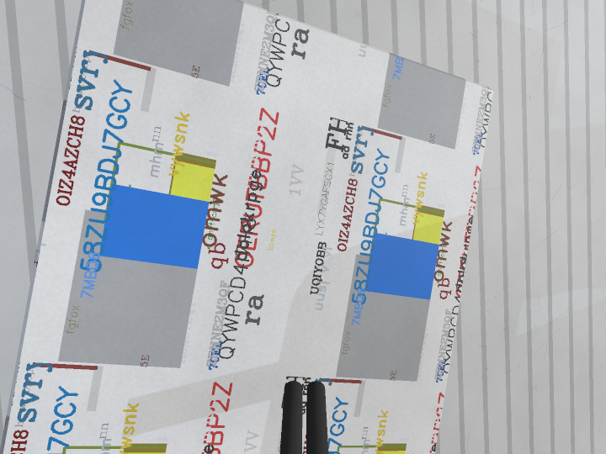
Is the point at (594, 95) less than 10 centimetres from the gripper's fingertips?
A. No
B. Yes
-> A. No
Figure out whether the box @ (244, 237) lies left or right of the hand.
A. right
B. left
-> B. left
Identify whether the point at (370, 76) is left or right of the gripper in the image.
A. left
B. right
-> B. right
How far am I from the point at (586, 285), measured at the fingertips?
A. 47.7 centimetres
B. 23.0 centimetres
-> B. 23.0 centimetres
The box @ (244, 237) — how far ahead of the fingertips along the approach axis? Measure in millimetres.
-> 14 millimetres
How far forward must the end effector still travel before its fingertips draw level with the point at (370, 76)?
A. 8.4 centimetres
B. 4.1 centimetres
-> B. 4.1 centimetres
